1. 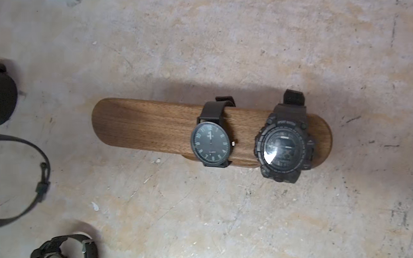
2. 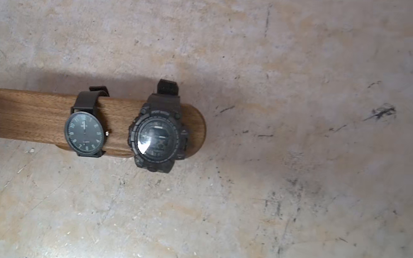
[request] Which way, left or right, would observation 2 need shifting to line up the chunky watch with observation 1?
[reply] right
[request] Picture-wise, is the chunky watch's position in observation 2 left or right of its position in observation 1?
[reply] left
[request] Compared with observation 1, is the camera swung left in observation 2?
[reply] no
